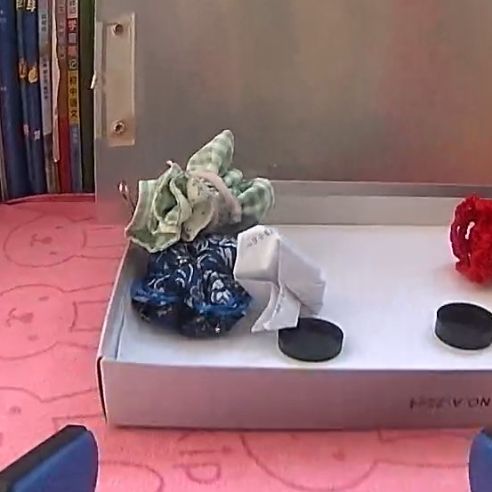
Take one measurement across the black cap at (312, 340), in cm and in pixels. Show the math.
Real size ≈ 3.2 cm
Edges: (278, 340), (342, 340)
Apparent size = 342 - 278 = 64 px
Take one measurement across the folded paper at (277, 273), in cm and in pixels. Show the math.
Real size ≈ 5.3 cm
Edges: (263, 226), (294, 325)
Apparent size = √((294 - 263)² + (325 - 226)²) = 104 px
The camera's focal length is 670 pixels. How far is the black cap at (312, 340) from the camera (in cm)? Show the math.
Depth = focal length · real size / apparent size = 670 · 3.2 / 64 = 33.5 cm
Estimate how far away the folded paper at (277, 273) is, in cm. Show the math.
Depth = focal length · real size / apparent size = 670 · 5.3 / 104 = 34.1 cm
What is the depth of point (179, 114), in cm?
46.6
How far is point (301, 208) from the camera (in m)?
0.46
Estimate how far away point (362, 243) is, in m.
0.44
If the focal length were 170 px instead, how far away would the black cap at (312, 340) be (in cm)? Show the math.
Depth = focal length · real size / apparent size = 170 · 3.2 / 64 = 8.5 cm
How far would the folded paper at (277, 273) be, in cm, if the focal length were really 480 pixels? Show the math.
Depth = focal length · real size / apparent size = 480 · 5.3 / 104 = 24.5 cm
